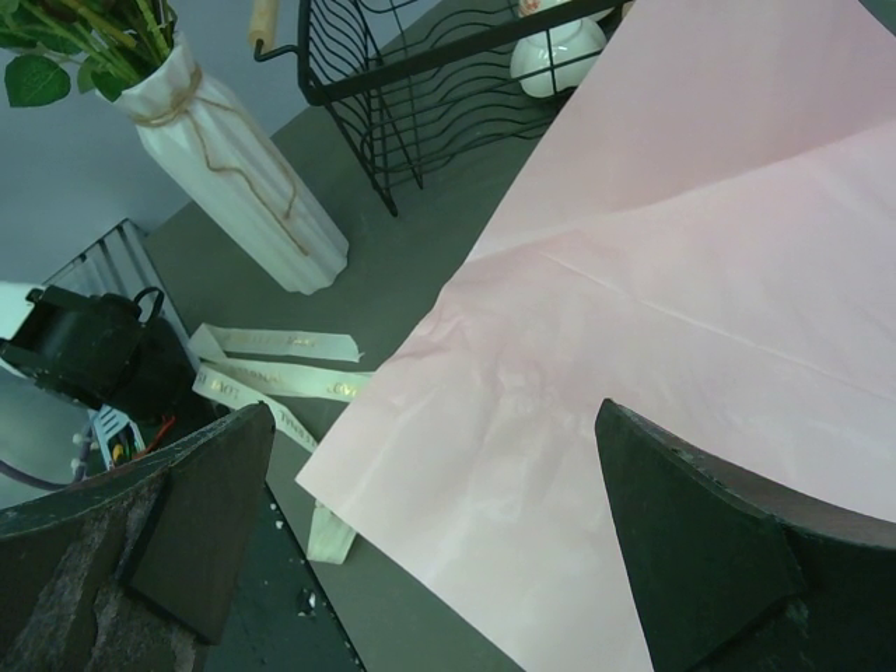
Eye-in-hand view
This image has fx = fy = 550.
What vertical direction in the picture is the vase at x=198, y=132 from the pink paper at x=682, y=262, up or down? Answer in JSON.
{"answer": "up"}
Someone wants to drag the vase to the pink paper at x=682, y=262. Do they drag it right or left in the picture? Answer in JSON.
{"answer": "right"}
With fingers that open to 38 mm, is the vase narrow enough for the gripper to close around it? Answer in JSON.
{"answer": false}
